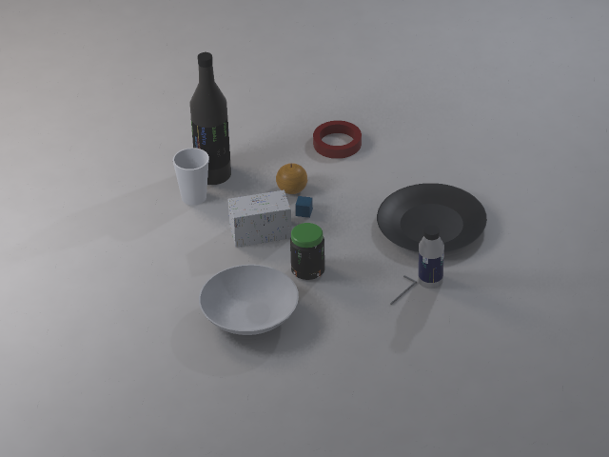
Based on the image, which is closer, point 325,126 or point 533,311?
point 533,311

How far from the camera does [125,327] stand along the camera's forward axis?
354.8cm

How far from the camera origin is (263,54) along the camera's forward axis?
4.237 meters

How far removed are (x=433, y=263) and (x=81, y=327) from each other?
69.0 cm

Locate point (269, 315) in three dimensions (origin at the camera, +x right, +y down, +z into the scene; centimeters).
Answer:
(-6.7, 16.8, 355.6)

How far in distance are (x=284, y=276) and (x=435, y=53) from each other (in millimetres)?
876

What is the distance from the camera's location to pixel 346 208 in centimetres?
380.4

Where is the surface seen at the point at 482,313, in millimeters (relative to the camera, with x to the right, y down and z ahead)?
(344, 164, 3551)

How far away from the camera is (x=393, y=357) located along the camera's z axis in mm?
3465

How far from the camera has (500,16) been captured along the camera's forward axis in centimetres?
433.2

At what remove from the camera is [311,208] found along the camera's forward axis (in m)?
3.792

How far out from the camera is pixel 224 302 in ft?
11.753

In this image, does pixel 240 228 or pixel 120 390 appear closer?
pixel 120 390

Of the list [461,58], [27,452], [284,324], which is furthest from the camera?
[461,58]

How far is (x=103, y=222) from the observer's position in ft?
12.436

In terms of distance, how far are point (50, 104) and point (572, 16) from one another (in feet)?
4.042

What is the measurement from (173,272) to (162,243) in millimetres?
95
